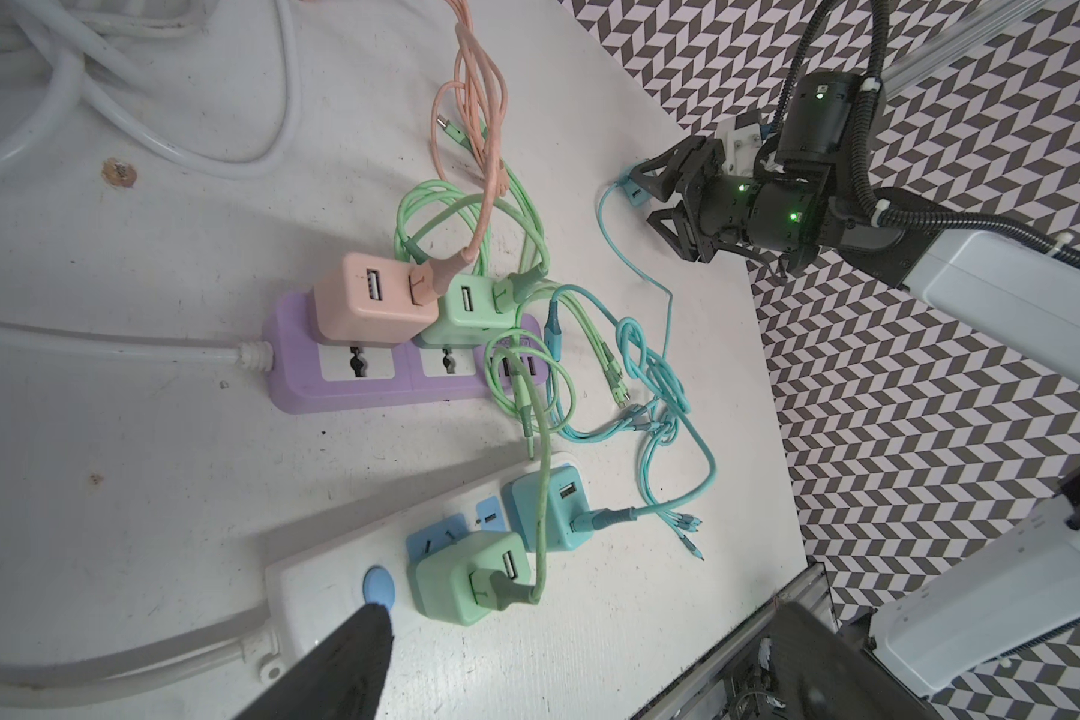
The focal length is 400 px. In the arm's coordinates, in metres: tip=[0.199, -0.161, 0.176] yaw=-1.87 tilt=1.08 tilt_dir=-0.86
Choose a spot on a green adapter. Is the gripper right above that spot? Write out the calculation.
Green adapter: pixel (463, 578)
Going straight down, the gripper lands at: (343, 595)
Offset right in the picture ≈ 0.024 m
Offset up in the picture ≈ 0.008 m
Picture right, in the arm's axes = (cos(yaw), sin(yaw)) = (cos(-1.87), sin(-1.87)) = (-0.295, -0.956)
Picture up, in the arm's axes = (-sin(yaw), cos(yaw)) = (0.956, -0.295)
Move = offset right * picture right + offset up * picture up = 0.024 * (-0.295, -0.956) + 0.008 * (0.956, -0.295) = (0.001, -0.025) m
New position = tip + move = (0.199, -0.161) + (0.001, -0.025) = (0.200, -0.186) m
Length of the move = sqrt(0.001^2 + (-0.025)^2) = 0.025 m
Lined up (within 0.02 m)? 0.025 >= 0.02, so no
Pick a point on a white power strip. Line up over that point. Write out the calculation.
White power strip: pixel (315, 581)
Going straight down, the gripper lands at: (343, 595)
Offset right in the picture ≈ -0.021 m
Offset up in the picture ≈ 0.007 m
Picture right, in the arm's axes = (cos(yaw), sin(yaw)) = (cos(-1.87), sin(-1.87)) = (-0.295, -0.956)
Picture up, in the arm's axes = (-sin(yaw), cos(yaw)) = (0.956, -0.295)
Move = offset right * picture right + offset up * picture up = -0.021 * (-0.295, -0.956) + 0.007 * (0.956, -0.295) = (0.013, 0.018) m
New position = tip + move = (0.199, -0.161) + (0.013, 0.018) = (0.212, -0.143) m
Length of the move = sqrt(0.013^2 + 0.018^2) = 0.022 m
Lined up before the move (within 0.02 m)? 0.022 >= 0.02, so no
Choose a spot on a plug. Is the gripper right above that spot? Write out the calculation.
Plug: pixel (363, 308)
Going straight down, the gripper lands at: (343, 595)
Offset right in the picture ≈ -0.035 m (as if seen from straight overhead; perspective puts the point's pixel right of the landing spot)
Offset up in the picture ≈ 0.104 m
Picture right, in the arm's axes = (cos(yaw), sin(yaw)) = (cos(-1.87), sin(-1.87)) = (-0.295, -0.956)
Picture up, in the arm's axes = (-sin(yaw), cos(yaw)) = (0.956, -0.295)
Move = offset right * picture right + offset up * picture up = -0.035 * (-0.295, -0.956) + 0.104 * (0.956, -0.295) = (0.110, 0.003) m
New position = tip + move = (0.199, -0.161) + (0.110, 0.003) = (0.309, -0.158) m
Length of the move = sqrt(0.110^2 + 0.003^2) = 0.110 m
Lined up (within 0.02 m)? 0.110 >= 0.02, so no
